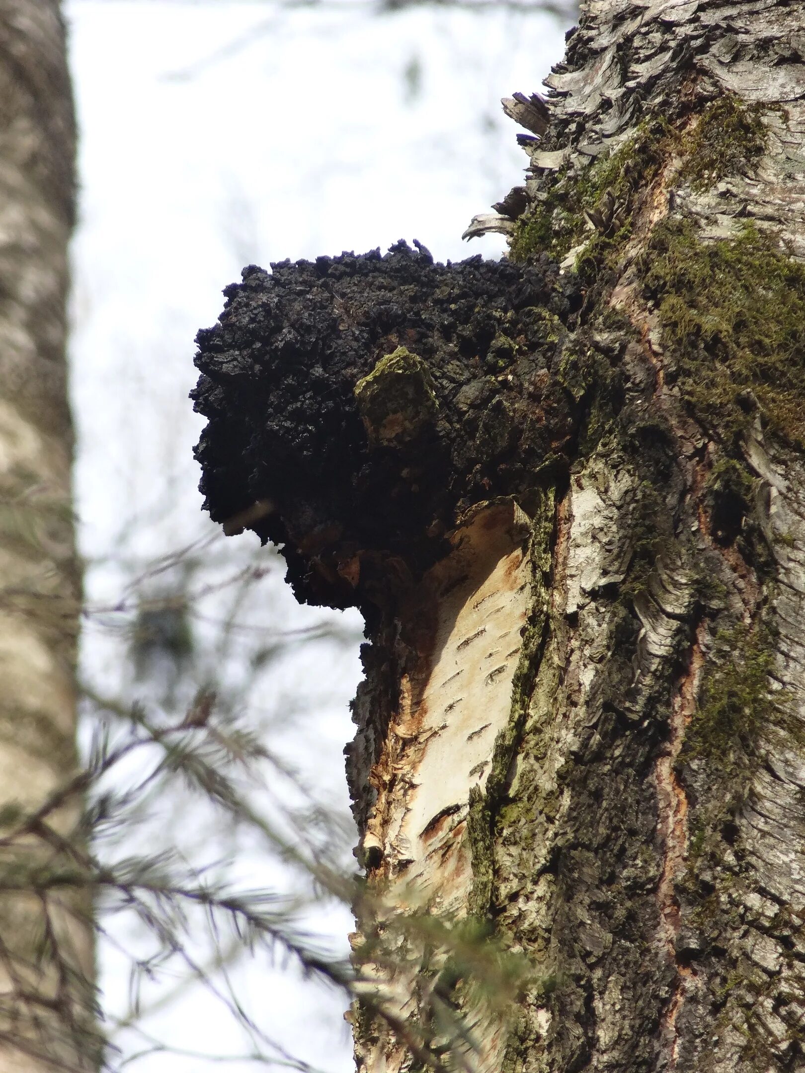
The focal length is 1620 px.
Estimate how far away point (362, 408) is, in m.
1.017
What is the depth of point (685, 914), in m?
0.844
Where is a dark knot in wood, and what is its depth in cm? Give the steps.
Location: (379, 407)
Opposite edges: (202, 491), (575, 304)
Size in the image = √((575 − 202)² + (491 − 304)²) = 417 px
True size ≈ 27.0 cm
Depth = focal length × true size ÷ size in the image = 1620 × 27.0 ÷ 417 = 104.9 cm
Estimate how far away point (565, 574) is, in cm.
95.2
